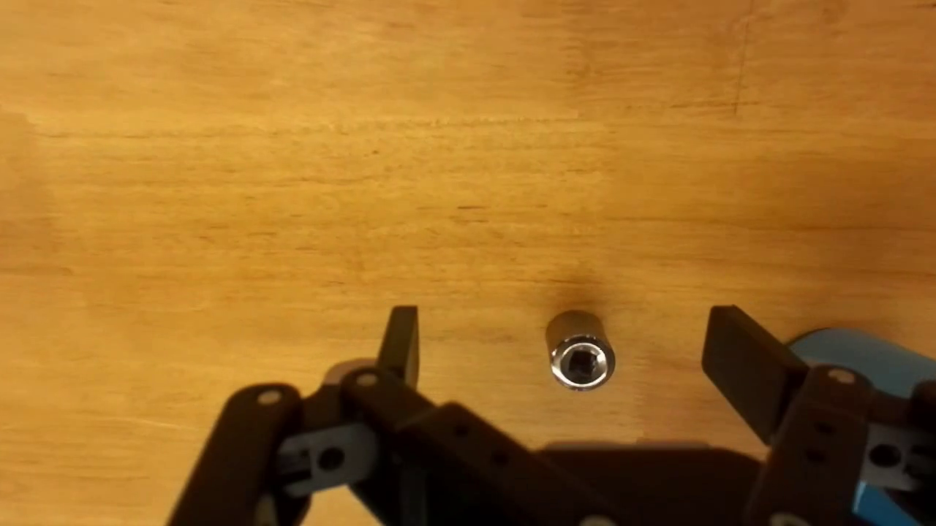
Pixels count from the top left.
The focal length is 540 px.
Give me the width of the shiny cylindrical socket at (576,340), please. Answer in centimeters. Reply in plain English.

A gripper closing on the shiny cylindrical socket at (576,340) needs an opening of about 2.5 centimeters.

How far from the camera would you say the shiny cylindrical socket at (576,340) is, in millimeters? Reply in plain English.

From the viewpoint of this photo, the shiny cylindrical socket at (576,340) is 221 millimeters away.

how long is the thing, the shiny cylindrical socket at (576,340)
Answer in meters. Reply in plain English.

The object referred to as the shiny cylindrical socket at (576,340) is roughly 0.036 meters long.

